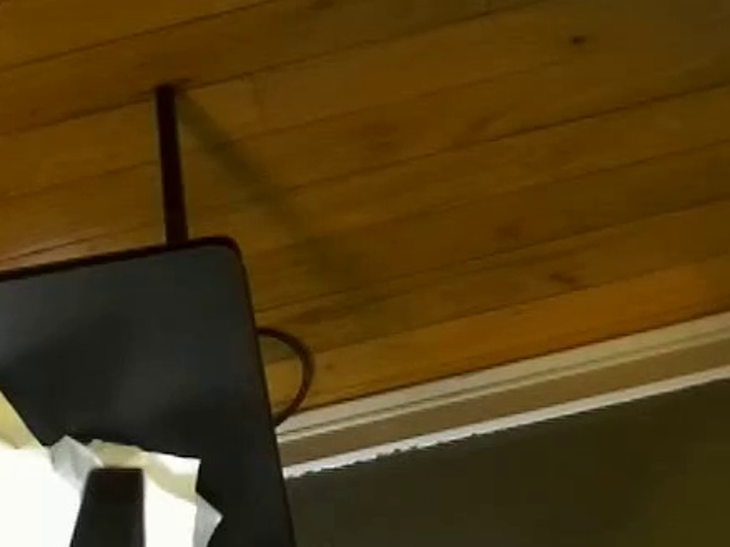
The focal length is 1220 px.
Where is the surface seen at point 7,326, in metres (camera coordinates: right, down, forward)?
(-0.183, 0.027, 0.609)

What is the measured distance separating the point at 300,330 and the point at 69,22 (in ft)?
1.346

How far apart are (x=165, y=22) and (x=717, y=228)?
63.4 centimetres

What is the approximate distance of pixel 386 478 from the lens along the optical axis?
1.261 m

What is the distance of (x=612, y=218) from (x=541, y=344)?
0.525 feet

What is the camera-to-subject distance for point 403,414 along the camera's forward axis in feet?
4.459

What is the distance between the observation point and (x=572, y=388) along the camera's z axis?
134.1 cm

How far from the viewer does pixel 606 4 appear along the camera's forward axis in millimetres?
1287

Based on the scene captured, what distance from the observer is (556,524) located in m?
1.130

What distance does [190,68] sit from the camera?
1252mm

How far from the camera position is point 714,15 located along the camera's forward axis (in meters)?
1.307

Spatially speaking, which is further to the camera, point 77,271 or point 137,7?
point 137,7

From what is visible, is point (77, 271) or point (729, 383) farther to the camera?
point (729, 383)

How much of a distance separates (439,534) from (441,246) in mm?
342

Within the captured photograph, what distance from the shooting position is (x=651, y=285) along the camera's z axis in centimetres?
139.9

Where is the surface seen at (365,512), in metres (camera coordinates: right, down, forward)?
(-0.001, 0.239, 1.207)

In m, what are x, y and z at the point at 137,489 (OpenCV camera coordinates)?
(-0.028, 0.027, 0.147)

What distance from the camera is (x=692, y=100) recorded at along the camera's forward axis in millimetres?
1334

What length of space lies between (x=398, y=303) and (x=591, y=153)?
25.6 centimetres

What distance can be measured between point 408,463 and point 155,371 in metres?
0.689
